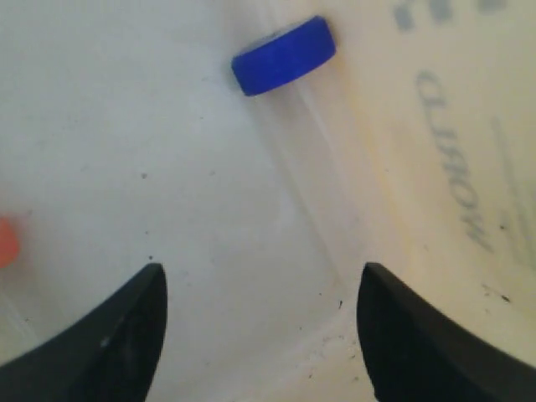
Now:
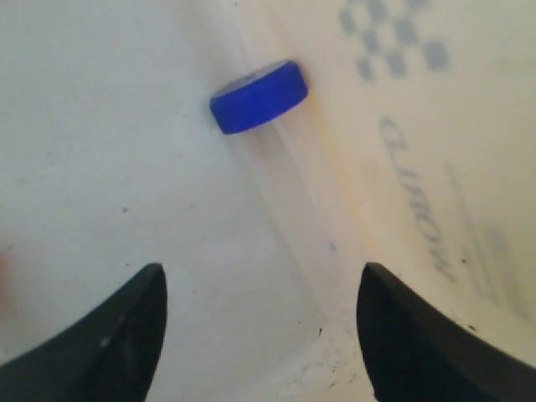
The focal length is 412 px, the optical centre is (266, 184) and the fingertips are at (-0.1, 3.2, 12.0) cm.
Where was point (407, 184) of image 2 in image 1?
[443, 146]
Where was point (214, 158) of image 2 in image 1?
[235, 123]
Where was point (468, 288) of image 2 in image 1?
[505, 257]
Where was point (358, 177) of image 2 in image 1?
[387, 143]
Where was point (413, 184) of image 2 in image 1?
[449, 145]
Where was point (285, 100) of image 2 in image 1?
[310, 58]
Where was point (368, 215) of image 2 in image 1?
[397, 184]
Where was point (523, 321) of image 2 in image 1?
out of view
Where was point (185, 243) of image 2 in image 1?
[202, 215]
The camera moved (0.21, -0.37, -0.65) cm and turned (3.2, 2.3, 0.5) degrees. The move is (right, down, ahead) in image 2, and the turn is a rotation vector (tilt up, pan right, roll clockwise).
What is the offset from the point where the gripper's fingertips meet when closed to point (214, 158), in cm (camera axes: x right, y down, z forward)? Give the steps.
Same point in image 1: (235, 123)
Lens distortion: small
Without the rotation = (235, 123) rotated by (-3.2, -2.3, -0.5) degrees = (218, 147)
Parallax in y = 147 - 158 = -11 px
Pixels from centre = 147 - 184 = -37 px
Depth = (focal length * move down - pixels from centre * move ahead) / parallax = (412 * (-0.37) - (-37) * (-0.65)) / (-11) = (-152.44 - 24.05) / (-11) = -176.49 / (-11) = 16.0 cm
Right of the camera = (x - centre x) * depth / focal length = (214 - 266) * 16.0 / 412 = -2.0 cm
Down from the camera = (y - centre y) * depth / focal length = (158 - 184) * 16.0 / 412 = -1.0 cm
Offset = (right, down, depth) - fingertips = (-2.0, -1.0, 16.0) - (-0.1, 3.2, 12.0) = (-1.9, -4.2, 4.0) cm
Between the fingers? no
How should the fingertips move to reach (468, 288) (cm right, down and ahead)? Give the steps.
Same point in image 1: (505, 257)
Lens distortion: small
Without the rotation = (505, 257) rotated by (-3.2, -2.3, -0.5) degrees = (487, 277)
Parallax in x = 487 - 468 = 19 px
Pixels from centre = 487 - 266 = 221 px
Depth = (focal length * move right - pixels from centre * move ahead) / parallax = (412 * 0.21 - 221 * (-0.65)) / 19 = (86.52 - (-143.65)) / 19 = 230.17 / 19 = 12.1 cm
Right of the camera = (x - centre x) * depth / focal length = (468 - 266) * 12.1 / 412 = 5.9 cm
Down from the camera = (y - centre y) * depth / focal length = (288 - 184) * 12.1 / 412 = 3.1 cm
Offset = (right, down, depth) - fingertips = (5.9, 3.1, 12.1) - (-0.1, 3.2, 12.0) = (6.0, -0.1, 0.1) cm
Between the fingers? no
